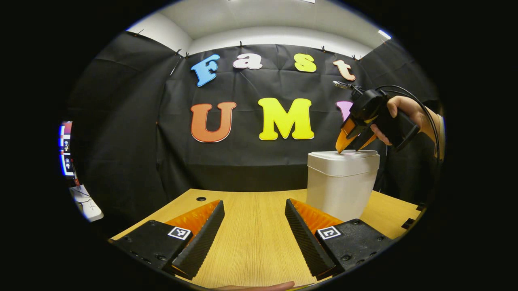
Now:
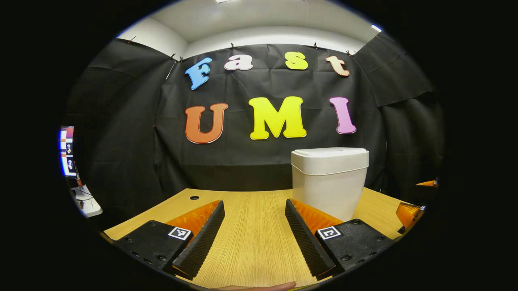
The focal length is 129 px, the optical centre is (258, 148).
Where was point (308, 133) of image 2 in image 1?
[315, 136]
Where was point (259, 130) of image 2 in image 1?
[268, 131]
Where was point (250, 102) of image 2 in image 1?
[259, 102]
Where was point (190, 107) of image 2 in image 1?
[196, 104]
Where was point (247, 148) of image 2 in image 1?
[255, 149]
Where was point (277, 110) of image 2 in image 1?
[287, 111]
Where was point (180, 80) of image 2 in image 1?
[186, 76]
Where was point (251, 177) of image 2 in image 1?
[259, 178]
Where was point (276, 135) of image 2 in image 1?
[284, 136]
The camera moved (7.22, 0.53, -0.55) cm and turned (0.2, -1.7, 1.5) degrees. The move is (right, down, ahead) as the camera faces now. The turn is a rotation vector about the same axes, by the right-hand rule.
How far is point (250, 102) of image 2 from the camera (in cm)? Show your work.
In image 1: (259, 102)
Lens distortion: too large to triangulate
Depth ~ 75.1 cm
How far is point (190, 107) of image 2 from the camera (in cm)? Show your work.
In image 1: (196, 104)
Lens distortion: too large to triangulate
Depth ~ 76.0 cm
